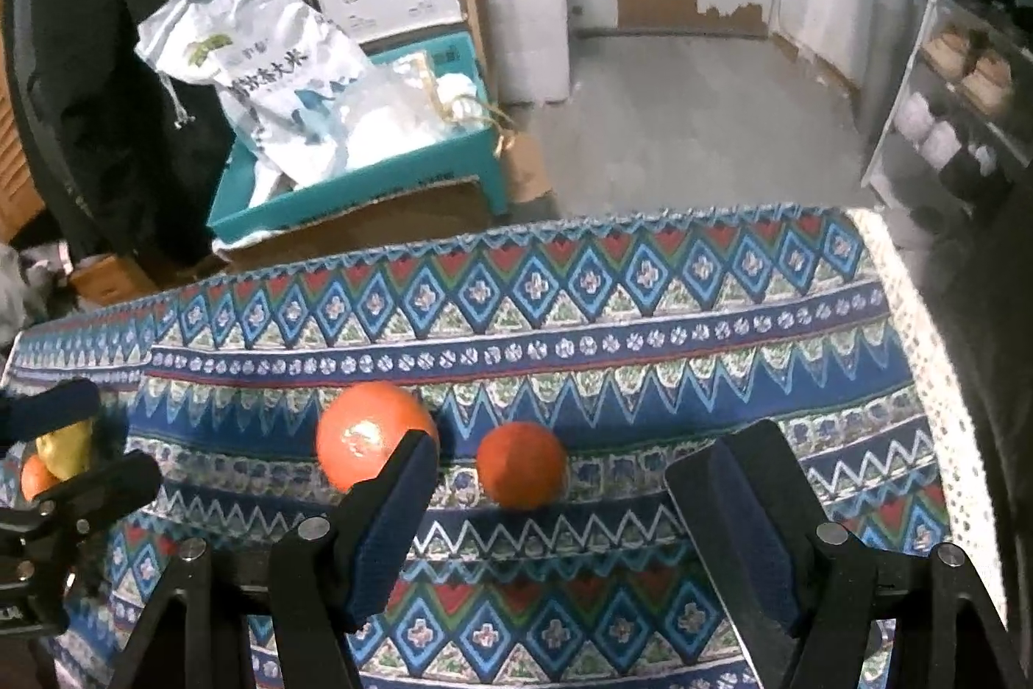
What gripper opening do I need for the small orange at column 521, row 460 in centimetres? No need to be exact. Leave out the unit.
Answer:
4
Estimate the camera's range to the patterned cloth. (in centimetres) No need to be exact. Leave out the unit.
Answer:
19
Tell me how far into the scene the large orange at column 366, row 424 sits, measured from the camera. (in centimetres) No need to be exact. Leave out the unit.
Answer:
21
